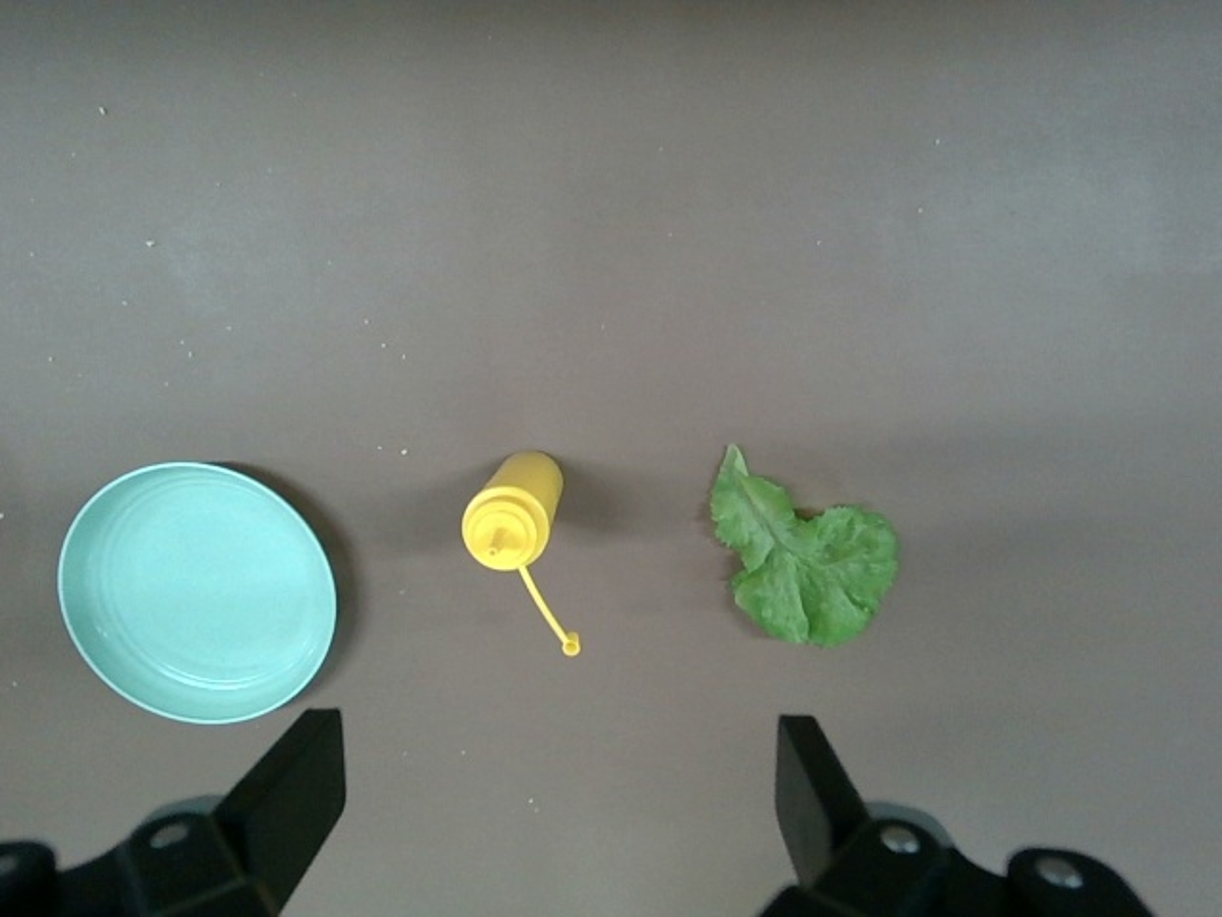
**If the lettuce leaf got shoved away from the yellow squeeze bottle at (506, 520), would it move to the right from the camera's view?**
yes

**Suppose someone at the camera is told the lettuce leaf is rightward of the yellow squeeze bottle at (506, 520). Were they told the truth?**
yes

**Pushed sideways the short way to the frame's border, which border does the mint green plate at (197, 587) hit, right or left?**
left

